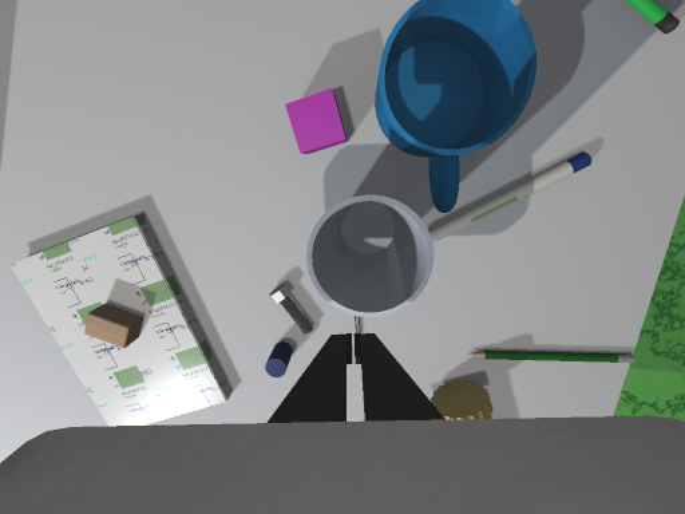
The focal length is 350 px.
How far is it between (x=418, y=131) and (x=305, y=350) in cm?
20.7

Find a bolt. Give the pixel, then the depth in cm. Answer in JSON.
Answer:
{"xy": [292, 307], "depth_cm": 29.6}

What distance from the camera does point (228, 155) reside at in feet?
0.908

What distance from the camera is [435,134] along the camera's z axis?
26.0cm

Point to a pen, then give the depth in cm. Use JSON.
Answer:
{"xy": [511, 196], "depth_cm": 26.1}

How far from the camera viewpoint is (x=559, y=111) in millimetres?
254

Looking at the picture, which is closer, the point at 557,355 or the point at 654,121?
the point at 654,121

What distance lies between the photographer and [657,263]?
10.96 inches

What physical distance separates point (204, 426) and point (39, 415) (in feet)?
1.409

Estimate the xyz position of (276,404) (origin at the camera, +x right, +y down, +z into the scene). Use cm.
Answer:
(-6.4, 14.2, 33.6)

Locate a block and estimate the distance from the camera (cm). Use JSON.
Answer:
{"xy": [316, 122], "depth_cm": 23.5}

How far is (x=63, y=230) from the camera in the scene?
30.2cm

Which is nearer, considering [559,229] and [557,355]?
[559,229]

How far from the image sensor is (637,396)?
1.053 meters

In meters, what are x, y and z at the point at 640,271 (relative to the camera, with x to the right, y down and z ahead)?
(0.239, 0.011, 0.281)

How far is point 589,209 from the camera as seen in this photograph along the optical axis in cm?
27.1

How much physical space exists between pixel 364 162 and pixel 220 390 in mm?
238

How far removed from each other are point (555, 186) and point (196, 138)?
282mm

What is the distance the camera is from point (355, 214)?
0.915ft

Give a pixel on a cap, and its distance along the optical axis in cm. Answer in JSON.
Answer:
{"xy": [278, 359], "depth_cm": 28.9}

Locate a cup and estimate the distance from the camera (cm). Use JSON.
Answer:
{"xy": [369, 256], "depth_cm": 28.3}

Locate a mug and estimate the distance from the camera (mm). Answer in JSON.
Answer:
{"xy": [454, 83], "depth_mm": 250}
